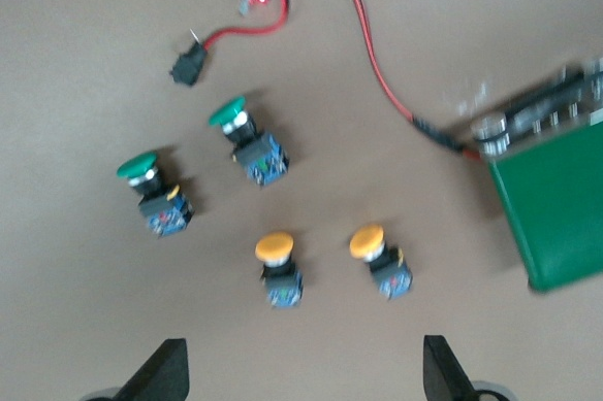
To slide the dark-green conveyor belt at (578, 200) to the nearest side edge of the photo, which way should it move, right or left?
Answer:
Right.
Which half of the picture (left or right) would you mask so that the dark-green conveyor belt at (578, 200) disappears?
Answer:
Right.
